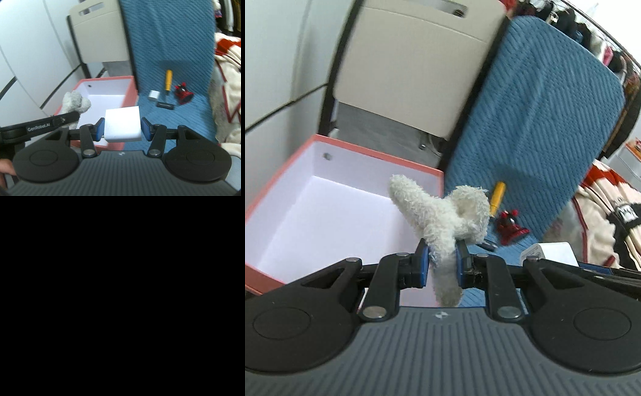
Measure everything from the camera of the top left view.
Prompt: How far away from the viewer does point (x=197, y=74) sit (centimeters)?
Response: About 40 centimeters from the camera.

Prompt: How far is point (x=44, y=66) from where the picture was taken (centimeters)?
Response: Around 52 centimeters.

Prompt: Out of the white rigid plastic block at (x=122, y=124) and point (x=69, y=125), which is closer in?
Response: The white rigid plastic block at (x=122, y=124) is closest.

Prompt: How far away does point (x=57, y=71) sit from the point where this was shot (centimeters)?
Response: Looks like 61 centimeters.

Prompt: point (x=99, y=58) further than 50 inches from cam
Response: no

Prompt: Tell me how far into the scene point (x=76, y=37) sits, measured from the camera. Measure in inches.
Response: I'd estimate 21 inches.

